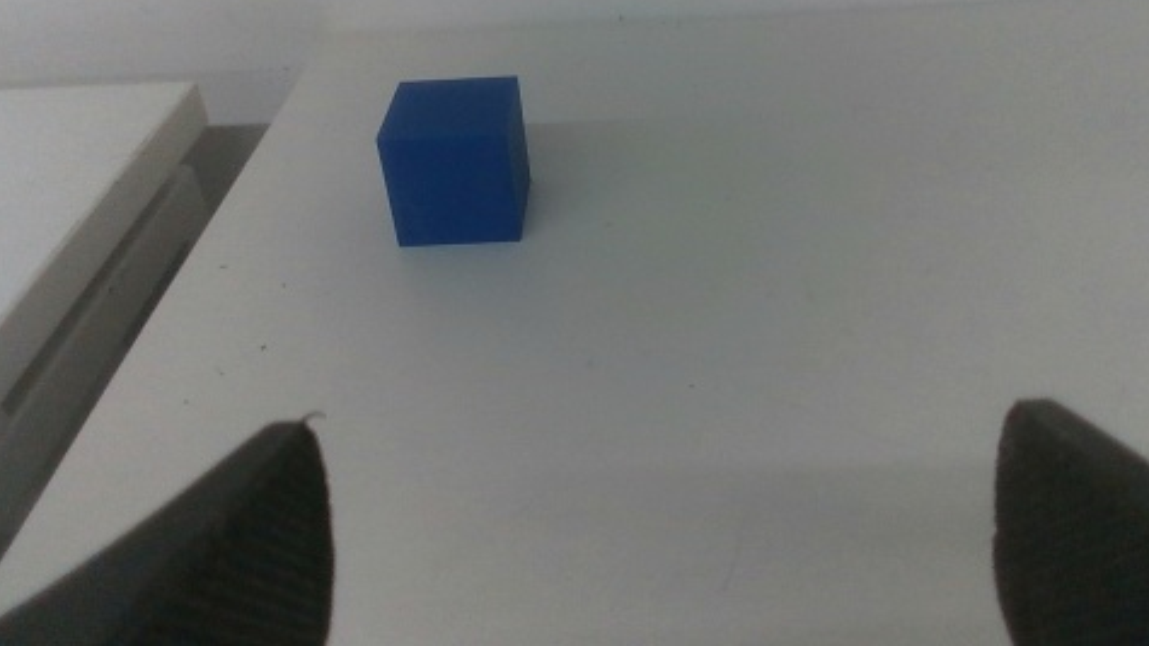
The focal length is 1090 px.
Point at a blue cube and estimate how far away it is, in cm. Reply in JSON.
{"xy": [451, 134], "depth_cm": 40.5}
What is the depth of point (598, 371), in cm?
36.9
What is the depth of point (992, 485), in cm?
31.7
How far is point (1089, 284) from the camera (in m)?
0.393
